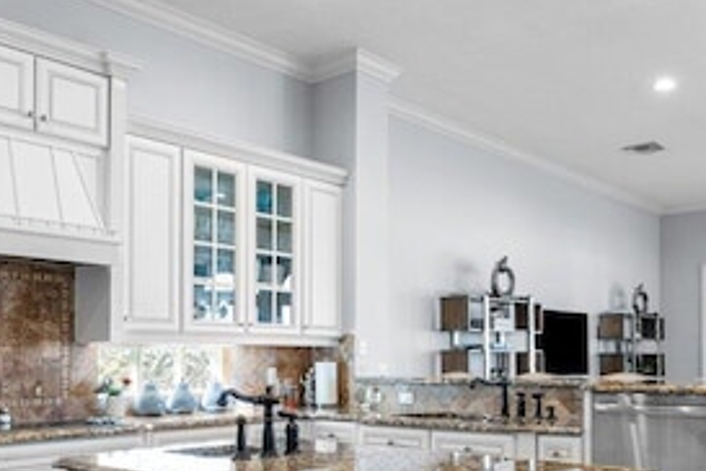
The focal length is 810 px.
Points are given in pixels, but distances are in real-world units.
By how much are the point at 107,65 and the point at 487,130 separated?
373 centimetres

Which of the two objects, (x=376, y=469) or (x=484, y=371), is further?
(x=484, y=371)

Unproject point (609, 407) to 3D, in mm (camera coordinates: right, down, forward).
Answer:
(1143, 769, 3519)

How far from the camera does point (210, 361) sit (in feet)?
16.4

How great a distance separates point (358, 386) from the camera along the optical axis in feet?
16.9

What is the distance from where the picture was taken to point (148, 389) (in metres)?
4.42

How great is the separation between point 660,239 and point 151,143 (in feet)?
24.7

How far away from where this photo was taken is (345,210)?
214 inches

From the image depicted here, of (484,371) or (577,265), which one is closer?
(484,371)

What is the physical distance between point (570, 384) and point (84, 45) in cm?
286

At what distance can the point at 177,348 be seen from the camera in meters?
4.84

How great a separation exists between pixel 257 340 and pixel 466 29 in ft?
7.34

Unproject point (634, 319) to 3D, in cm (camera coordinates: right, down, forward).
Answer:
(318, 96, 903)

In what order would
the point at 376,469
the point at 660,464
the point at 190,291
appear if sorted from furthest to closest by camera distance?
1. the point at 190,291
2. the point at 660,464
3. the point at 376,469

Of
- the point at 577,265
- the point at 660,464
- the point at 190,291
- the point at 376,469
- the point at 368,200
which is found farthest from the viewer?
the point at 577,265

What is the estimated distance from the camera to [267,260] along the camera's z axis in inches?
196

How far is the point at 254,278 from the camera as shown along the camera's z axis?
4.85 m

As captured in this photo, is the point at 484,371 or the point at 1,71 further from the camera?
the point at 484,371

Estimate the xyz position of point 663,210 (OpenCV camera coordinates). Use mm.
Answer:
(3827, -270, 10045)

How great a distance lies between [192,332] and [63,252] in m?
0.90

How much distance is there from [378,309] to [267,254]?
0.93m

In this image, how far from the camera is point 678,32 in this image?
5034 mm

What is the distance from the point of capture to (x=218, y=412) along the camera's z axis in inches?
183
